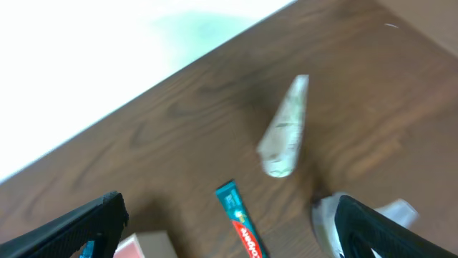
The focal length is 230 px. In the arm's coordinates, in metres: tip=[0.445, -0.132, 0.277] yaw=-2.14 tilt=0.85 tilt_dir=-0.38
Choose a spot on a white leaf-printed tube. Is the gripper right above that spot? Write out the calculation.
White leaf-printed tube: pixel (279, 147)
Going straight down, the gripper lands at: (267, 223)
Error right in the image ≈ 0.026 m
Error up in the image ≈ 0.064 m
Image right, in the arm's axes = (cos(yaw), sin(yaw)) = (cos(-2.14), sin(-2.14)) = (-0.539, -0.842)
Image up, in the arm's axes = (-sin(yaw), cos(yaw)) = (0.842, -0.539)
Move = error right × image right + error up × image up = 0.026 × (-0.539, -0.842) + 0.064 × (0.842, -0.539) = (0.040, -0.056) m
Goal = tip + move = (0.445, -0.132) + (0.040, -0.056) = (0.485, -0.188) m
Distance to move = √(0.040² + (-0.056)²) = 0.069 m
Lined up (within 0.02 m)? 0.069 ≥ 0.02, so no
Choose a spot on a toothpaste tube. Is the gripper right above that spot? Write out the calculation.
Toothpaste tube: pixel (227, 194)
Going straight down, the gripper lands at: (267, 223)
Error right in the image ≈ -0.059 m
Error up in the image ≈ 0.043 m
Image right, in the arm's axes = (cos(yaw), sin(yaw)) = (cos(-2.14), sin(-2.14)) = (-0.539, -0.842)
Image up, in the arm's axes = (-sin(yaw), cos(yaw)) = (0.842, -0.539)
Move = error right × image right + error up × image up = -0.059 × (-0.539, -0.842) + 0.043 × (0.842, -0.539) = (0.068, 0.027) m
Goal = tip + move = (0.445, -0.132) + (0.068, 0.027) = (0.513, -0.105) m
Distance to move = √(0.068² + 0.027²) = 0.073 m
Lined up (within 0.02 m)? 0.073 ≥ 0.02, so no
